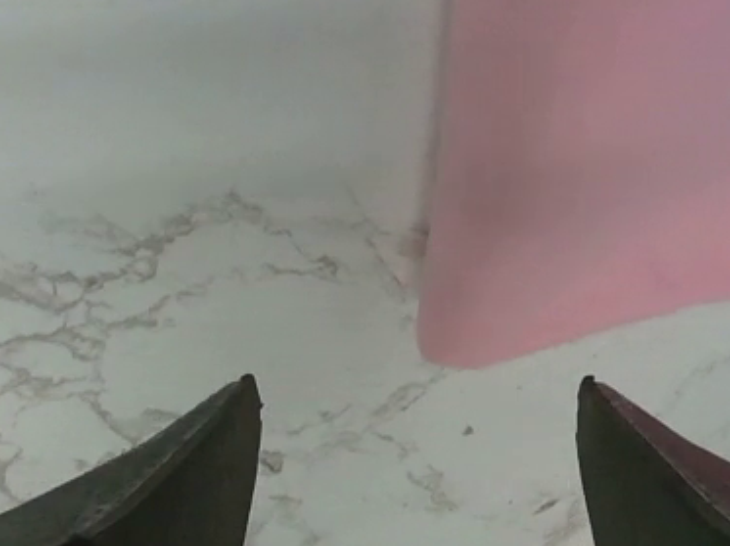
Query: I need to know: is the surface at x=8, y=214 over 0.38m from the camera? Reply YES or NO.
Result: NO
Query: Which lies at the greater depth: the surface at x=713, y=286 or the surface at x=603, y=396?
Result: surface at x=713, y=286
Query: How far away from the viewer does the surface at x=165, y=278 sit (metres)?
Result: 0.227
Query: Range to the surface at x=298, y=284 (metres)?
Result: 0.245
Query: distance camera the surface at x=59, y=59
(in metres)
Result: 0.189
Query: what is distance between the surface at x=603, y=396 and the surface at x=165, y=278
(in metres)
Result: 0.141
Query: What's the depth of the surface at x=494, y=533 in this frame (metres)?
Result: 0.352
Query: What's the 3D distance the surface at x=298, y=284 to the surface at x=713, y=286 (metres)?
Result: 0.188
